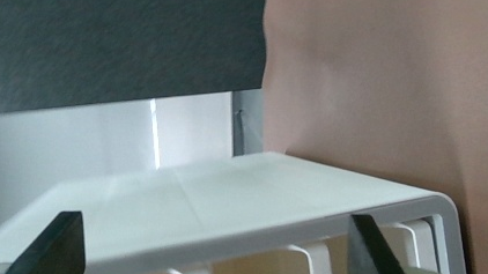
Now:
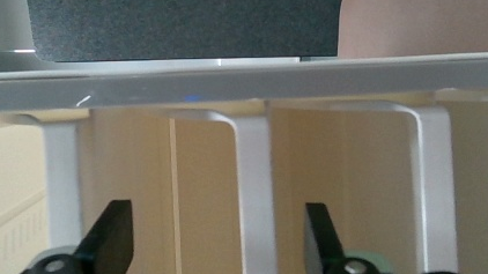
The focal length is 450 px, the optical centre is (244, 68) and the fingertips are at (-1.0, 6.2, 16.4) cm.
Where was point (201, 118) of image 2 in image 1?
out of view
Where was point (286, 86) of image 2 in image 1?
[219, 248]
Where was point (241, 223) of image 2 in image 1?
out of view
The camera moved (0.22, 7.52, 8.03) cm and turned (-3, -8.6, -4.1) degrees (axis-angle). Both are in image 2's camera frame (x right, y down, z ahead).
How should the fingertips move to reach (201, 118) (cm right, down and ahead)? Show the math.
Match in image 1: out of view, so can't triangulate
Estimated depth ≈ 15.3 cm
Right of the camera = (x - centre x) × depth / focal length = (201 - 244) × 15.3 / 450 = -1.5 cm
Down from the camera = (y - centre y) × depth / focal length = (118 - 68) × 15.3 / 450 = 1.7 cm
Offset = (right, down, depth) - fingertips = (-1.5, 1.7, 15.3) - (-1.0, 6.2, 16.4) = (-0.5, -4.5, -1.1) cm
If I closed now, would that point be between the fingertips? no
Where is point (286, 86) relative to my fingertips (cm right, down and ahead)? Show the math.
Match in image 1: (219, 248)
Lens distortion: small
Corrected for the turn = (219, 248) rotated by (3, 8.6, 4.1) degrees = (275, 222)
Parallax in y = 222 - 86 = 136 px
Pixels from centre = 222 - 68 = 154 px
Depth = (focal length × move down - pixels from centre × move ahead) / parallax = (450 × 7.52 - 154 × 8.03) / 136 = (3384 - 1236.62) / 136 = 2147.38 / 136 = 15.8 cm
Right of the camera = (x - centre x) × depth / focal length = (286 - 244) × 15.8 / 450 = 1.5 cm
Down from the camera = (y - centre y) × depth / focal length = (86 - 68) × 15.8 / 450 = 0.6 cm
Offset = (right, down, depth) - fingertips = (1.5, 0.6, 15.8) - (-1.0, 6.2, 16.4) = (2.5, -5.6, -0.6) cm
If I closed now, would that point be between the fingertips? no
